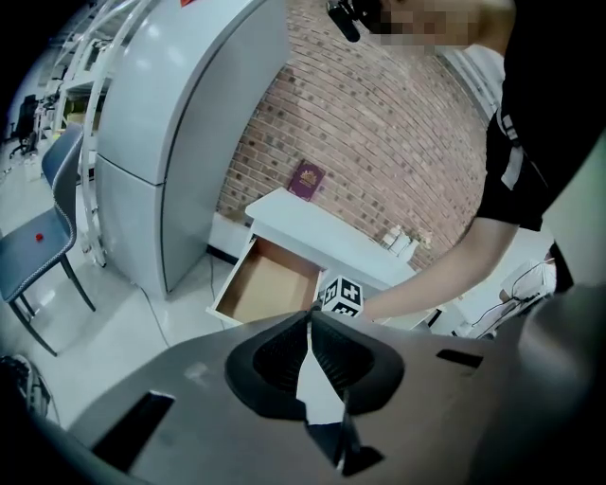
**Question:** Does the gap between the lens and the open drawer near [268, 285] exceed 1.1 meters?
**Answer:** nope

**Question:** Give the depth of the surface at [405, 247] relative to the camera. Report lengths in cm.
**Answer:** 95.8 centimeters

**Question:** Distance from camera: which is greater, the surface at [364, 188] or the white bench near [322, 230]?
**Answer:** the surface at [364, 188]

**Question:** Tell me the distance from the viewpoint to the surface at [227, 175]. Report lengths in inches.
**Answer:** 31.2 inches

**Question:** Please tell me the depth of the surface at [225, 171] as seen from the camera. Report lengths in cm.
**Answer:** 71.6 centimeters

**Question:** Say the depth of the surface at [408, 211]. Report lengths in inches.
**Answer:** 36.6 inches

